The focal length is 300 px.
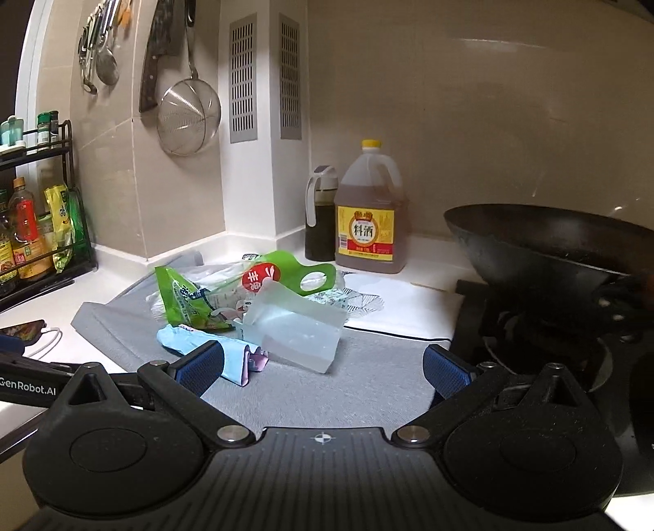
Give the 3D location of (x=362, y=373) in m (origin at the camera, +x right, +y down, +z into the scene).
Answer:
(0.037, 0.100, 0.292)

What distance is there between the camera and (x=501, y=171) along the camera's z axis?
0.507 metres

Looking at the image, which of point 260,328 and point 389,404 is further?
point 260,328

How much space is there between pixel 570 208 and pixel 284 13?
731 mm

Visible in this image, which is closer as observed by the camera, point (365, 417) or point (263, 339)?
point (365, 417)

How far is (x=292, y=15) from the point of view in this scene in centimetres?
51.1

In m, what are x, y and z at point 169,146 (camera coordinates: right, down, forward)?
(-0.299, -0.242, 0.498)

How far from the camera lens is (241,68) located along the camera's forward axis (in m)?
0.527

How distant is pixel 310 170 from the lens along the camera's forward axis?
2.292ft

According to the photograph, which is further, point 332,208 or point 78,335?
point 332,208

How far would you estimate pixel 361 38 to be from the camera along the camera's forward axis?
0.528 m

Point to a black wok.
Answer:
(543,253)

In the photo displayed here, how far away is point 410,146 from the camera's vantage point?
57.5 cm

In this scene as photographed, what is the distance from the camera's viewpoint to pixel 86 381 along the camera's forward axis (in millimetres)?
67

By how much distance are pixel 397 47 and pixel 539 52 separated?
1.010 ft

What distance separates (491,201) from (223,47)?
66.8 cm

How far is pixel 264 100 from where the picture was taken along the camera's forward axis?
53.6 cm

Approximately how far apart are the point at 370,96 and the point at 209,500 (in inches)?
27.08

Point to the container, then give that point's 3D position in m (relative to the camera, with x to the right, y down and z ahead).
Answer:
(298,331), at (-0.030, 0.066, 0.339)
